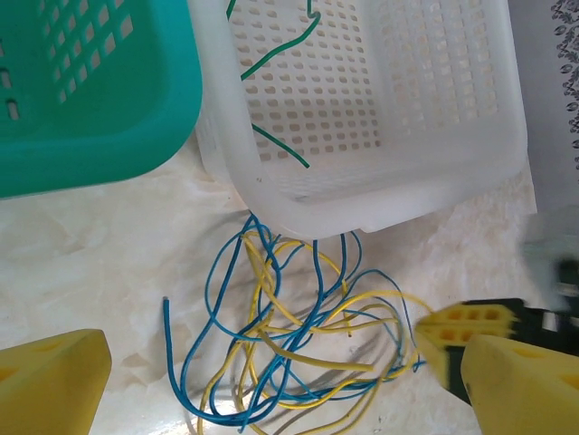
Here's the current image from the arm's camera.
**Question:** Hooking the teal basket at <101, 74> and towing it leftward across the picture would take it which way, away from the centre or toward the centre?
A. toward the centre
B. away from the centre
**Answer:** B. away from the centre

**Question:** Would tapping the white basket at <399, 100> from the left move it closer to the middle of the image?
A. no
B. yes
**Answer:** A. no

